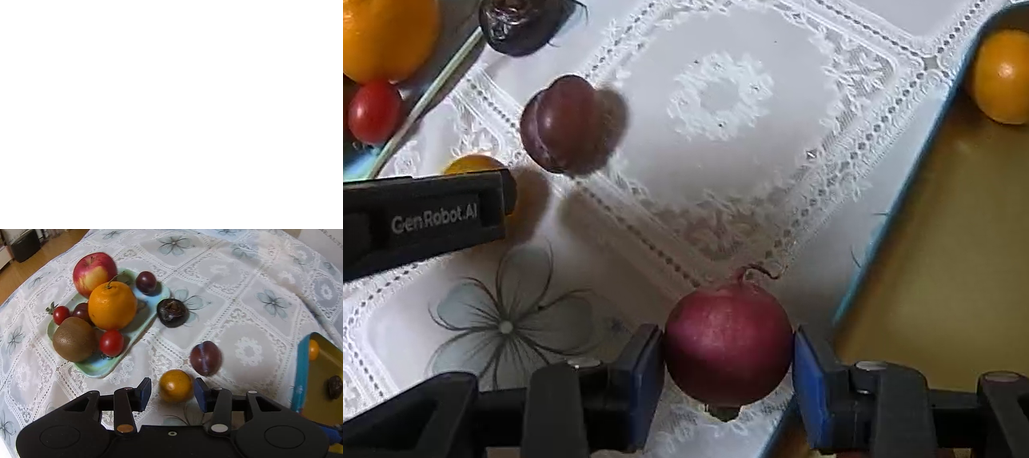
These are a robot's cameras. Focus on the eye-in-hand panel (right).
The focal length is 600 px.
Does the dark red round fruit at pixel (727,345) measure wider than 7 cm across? no
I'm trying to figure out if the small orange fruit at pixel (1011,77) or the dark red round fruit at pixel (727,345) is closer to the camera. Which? The dark red round fruit is closer to the camera.
